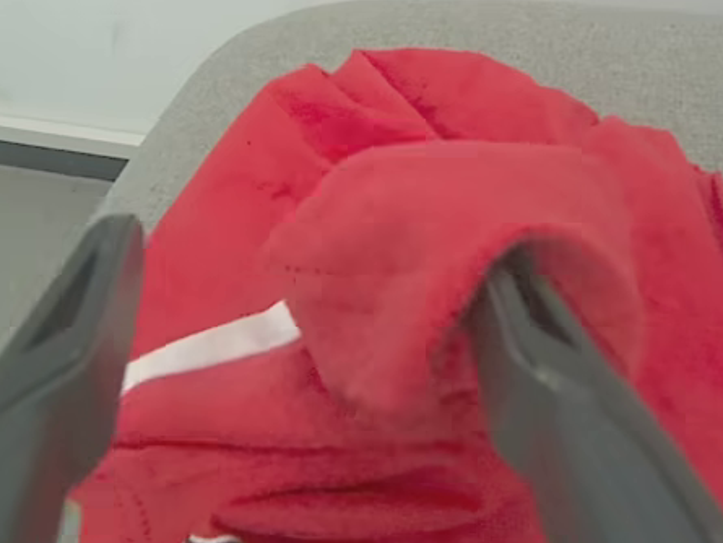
Of pixel column 192, row 496 and pixel column 681, row 324, nearest the camera position is pixel column 192, row 496.
From the lens, pixel column 385, row 473 is about 0.14 metres away.
Along the depth axis, pixel column 36, row 104 lies beyond pixel column 286, row 521 by 0.56 metres.
Judging by eye, pixel column 681, row 127 is 0.29 metres from the camera.
The distance of pixel column 286, row 521 from pixel column 681, row 127 is about 0.22 metres.
